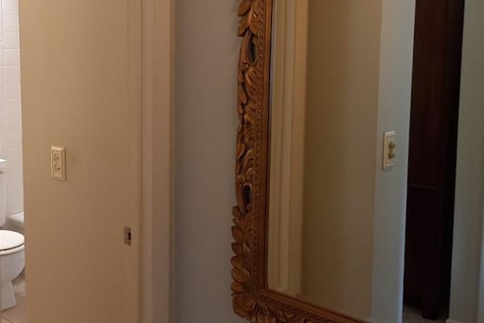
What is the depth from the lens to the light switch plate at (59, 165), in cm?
228.1
